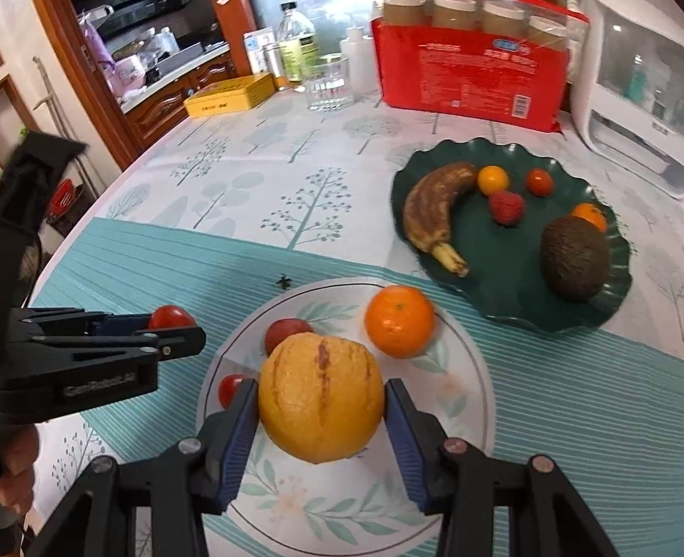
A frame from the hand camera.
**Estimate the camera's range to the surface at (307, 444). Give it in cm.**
I'd estimate 9.2 centimetres.

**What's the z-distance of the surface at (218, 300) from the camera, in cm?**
I'd estimate 24.9 centimetres.

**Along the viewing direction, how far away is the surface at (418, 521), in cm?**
13.5 centimetres or so.

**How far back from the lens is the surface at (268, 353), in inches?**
I'd say 7.7 inches.

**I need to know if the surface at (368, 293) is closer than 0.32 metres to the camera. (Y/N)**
Y

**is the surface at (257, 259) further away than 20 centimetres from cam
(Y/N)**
Y

